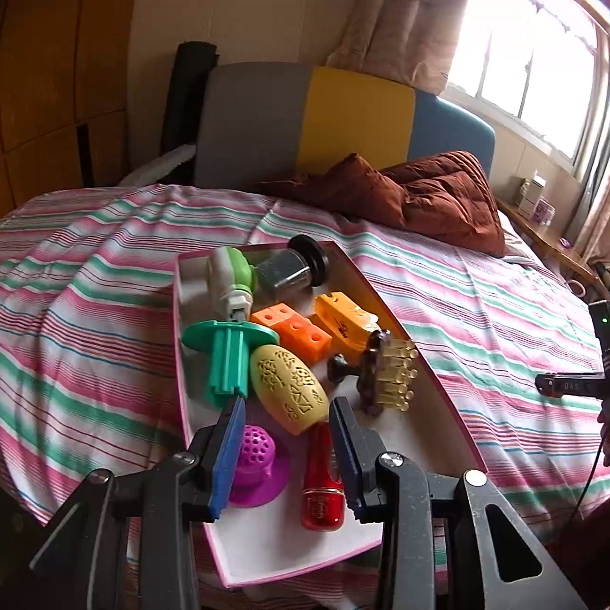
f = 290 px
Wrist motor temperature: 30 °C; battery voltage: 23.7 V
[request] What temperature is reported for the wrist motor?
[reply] The wrist motor temperature is reported as 30 °C.
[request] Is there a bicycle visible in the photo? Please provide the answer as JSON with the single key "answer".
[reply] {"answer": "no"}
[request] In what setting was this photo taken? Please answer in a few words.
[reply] A bedroom, on a bed
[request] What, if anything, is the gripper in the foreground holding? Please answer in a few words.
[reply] Nothing; the jaws are open
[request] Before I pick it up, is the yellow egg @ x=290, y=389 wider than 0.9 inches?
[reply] Yes
